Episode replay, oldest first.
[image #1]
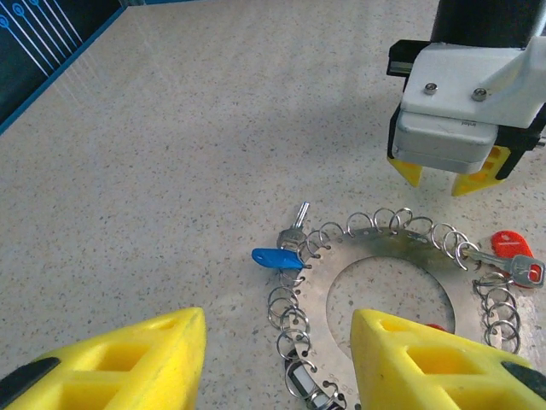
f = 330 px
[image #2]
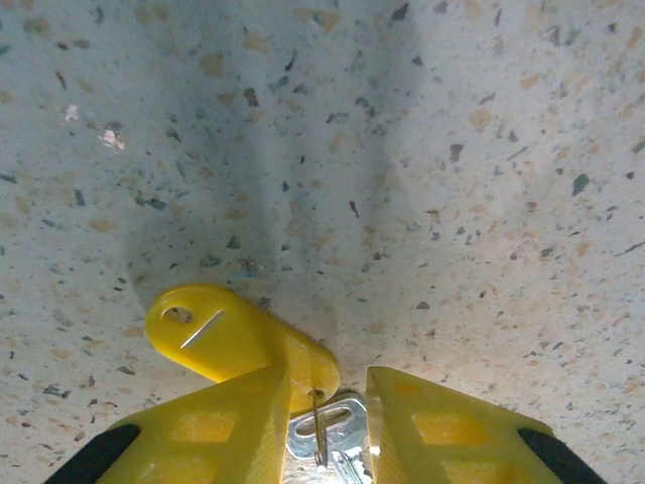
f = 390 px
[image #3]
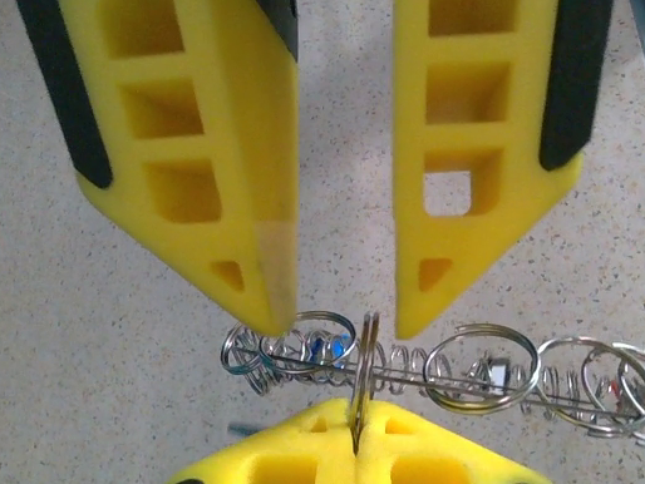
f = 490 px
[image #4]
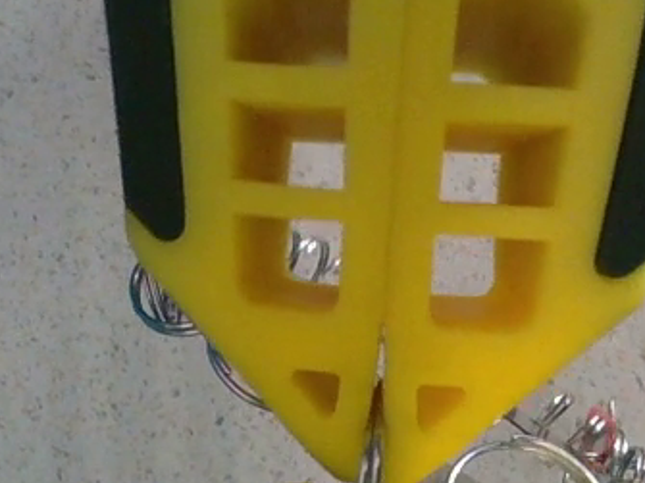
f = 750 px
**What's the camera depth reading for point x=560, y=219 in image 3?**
30.8 cm

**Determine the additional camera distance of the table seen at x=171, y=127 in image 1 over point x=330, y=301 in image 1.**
16.2 cm

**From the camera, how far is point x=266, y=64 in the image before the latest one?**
8.6 cm

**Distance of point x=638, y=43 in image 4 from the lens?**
5.9 cm

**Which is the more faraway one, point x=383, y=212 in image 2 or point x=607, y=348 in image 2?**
Point x=607, y=348 in image 2

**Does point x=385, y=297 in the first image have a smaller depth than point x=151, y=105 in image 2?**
Nope

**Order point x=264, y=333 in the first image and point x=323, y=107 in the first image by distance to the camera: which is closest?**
Point x=264, y=333 in the first image

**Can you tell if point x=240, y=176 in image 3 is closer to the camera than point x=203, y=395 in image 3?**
Yep

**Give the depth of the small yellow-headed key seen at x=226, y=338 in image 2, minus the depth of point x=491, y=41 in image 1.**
-9.0 cm

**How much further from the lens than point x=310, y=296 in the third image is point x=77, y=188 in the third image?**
13.8 cm

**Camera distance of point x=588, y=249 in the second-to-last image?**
29.7 cm

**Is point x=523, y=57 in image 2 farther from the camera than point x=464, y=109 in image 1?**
Nope

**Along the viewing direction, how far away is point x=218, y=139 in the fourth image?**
6.6 cm

